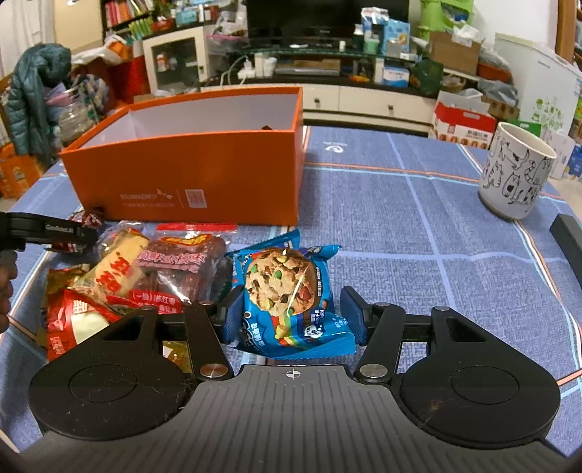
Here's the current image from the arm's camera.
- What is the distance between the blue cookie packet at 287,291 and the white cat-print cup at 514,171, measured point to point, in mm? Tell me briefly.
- Looks like 293 mm.
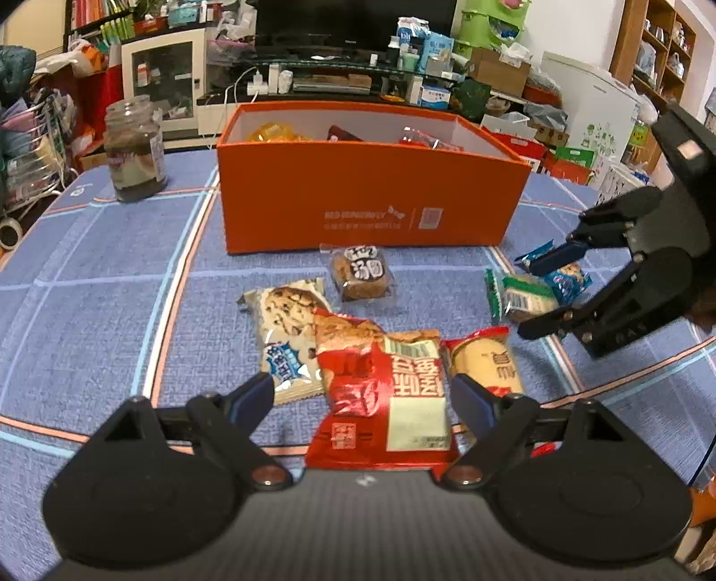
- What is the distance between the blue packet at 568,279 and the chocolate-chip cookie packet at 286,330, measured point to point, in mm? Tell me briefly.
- Looks like 261 mm.
